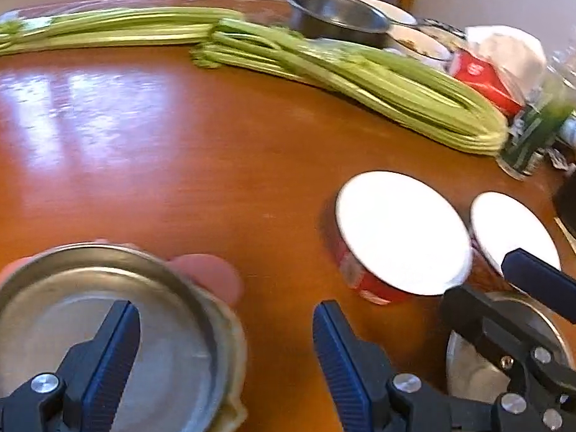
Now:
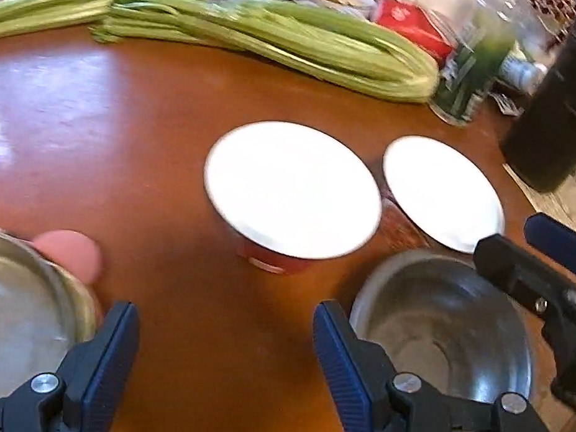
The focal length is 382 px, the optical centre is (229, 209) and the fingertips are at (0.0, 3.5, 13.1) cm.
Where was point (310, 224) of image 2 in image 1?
[413, 262]
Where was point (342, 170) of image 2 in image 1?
[440, 220]
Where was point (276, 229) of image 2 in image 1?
[388, 266]
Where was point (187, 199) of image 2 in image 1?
[291, 230]
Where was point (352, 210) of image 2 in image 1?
[445, 253]
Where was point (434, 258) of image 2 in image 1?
[508, 300]
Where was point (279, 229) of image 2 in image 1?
[391, 267]
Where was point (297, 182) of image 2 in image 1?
[406, 228]
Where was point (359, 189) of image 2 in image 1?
[452, 237]
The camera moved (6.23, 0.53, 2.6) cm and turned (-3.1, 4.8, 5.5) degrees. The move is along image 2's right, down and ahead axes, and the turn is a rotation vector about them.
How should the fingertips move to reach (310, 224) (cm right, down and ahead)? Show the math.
Same point in image 1: (413, 262)
Lens distortion: too large to triangulate
Depth by eye ≈ 21.5 cm
Right of the camera = (x - centre x) * depth / focal length = (310 - 229) * 21.5 / 382 = 4.6 cm
Down from the camera = (y - centre y) * depth / focal length = (224 - 209) * 21.5 / 382 = 0.8 cm
Offset = (right, down, depth) - fingertips = (4.6, 0.8, 21.5) - (0.0, 3.5, 13.1) = (4.6, -2.7, 8.4) cm
If I closed now, would that point be between the fingertips? no
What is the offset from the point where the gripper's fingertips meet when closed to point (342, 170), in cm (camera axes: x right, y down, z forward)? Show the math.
Same point in image 1: (440, 220)
Lens distortion: too large to triangulate
Depth by eye ≈ 24.6 cm
Right of the camera ≈ 7.5 cm
Down from the camera ≈ -2.6 cm
Offset = (right, down, depth) - fingertips = (7.5, -2.6, 24.6) - (0.0, 3.5, 13.1) = (7.5, -6.1, 11.5) cm
If I closed now, would that point be between the fingertips? no
